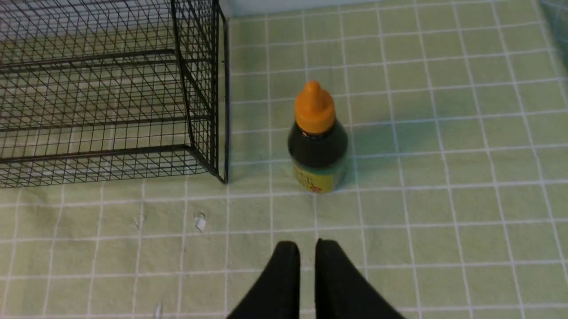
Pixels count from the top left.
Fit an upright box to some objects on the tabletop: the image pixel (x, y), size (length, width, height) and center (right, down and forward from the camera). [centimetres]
1. bottle with orange cap: [317, 142]; [5.0, 3.9, 17.5]; [3.3, -0.5, 37.4] cm

